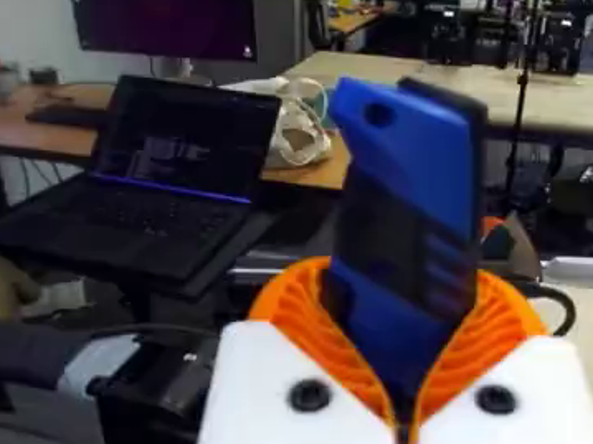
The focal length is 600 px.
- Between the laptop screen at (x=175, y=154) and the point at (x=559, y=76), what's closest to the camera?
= laptop screen at (x=175, y=154)
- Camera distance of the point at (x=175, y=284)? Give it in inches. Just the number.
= 32.3
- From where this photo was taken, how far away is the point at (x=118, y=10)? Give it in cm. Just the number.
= 179.8
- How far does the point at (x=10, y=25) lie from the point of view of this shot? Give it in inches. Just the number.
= 87.0
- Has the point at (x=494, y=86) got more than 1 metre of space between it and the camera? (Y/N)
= Y
